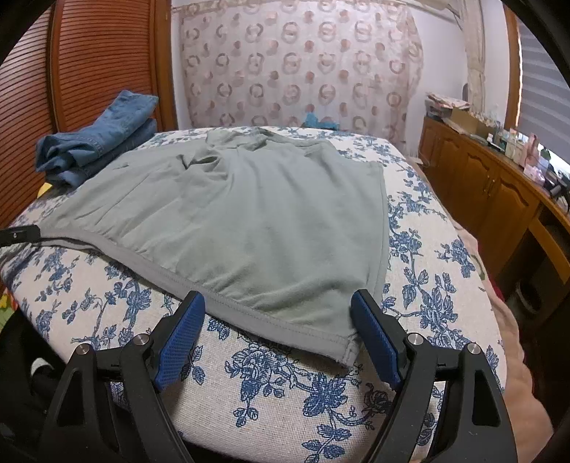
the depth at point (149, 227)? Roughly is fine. 16 cm.
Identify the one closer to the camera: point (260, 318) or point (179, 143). Point (260, 318).
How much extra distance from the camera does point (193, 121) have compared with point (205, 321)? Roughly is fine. 190 cm.
